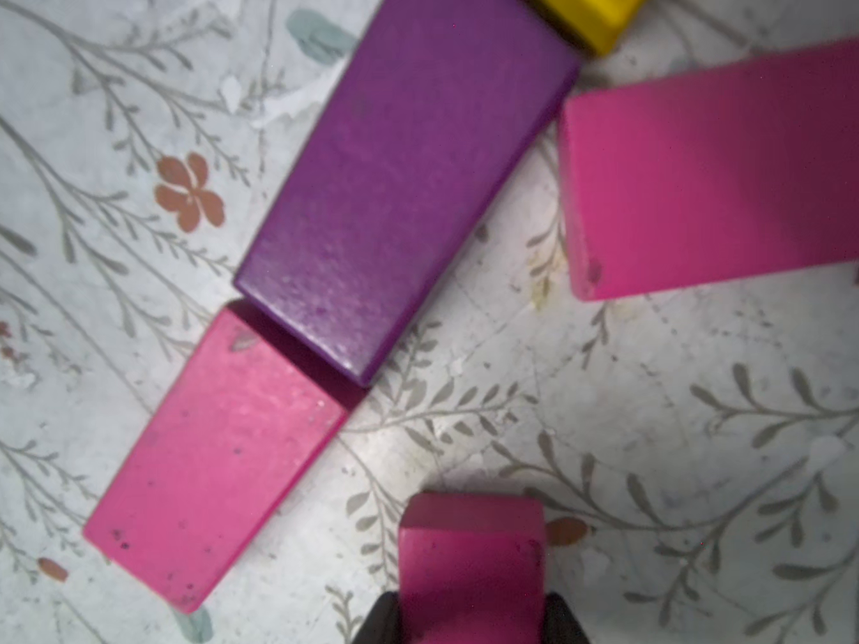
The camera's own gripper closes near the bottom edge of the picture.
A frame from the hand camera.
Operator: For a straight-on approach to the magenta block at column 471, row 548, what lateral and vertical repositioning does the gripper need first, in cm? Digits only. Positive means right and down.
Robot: (-0.1, -2.6)
